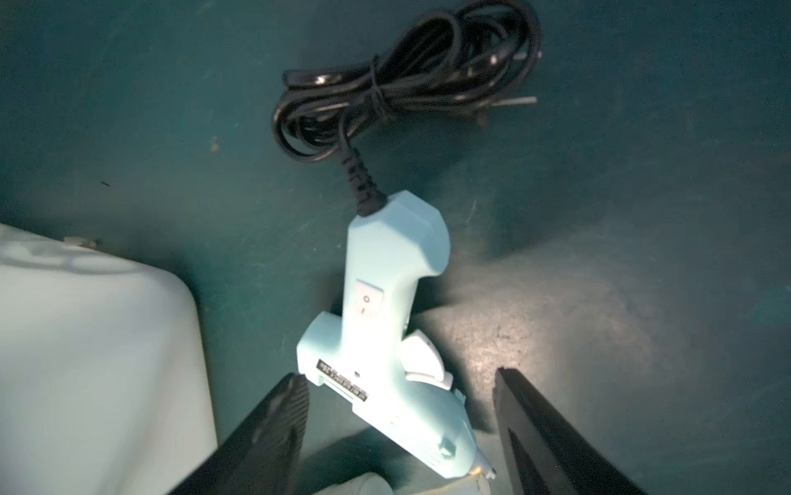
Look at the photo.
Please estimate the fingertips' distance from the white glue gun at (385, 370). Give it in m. Right now, the white glue gun at (385, 370) is 0.019 meters from the gripper tips.
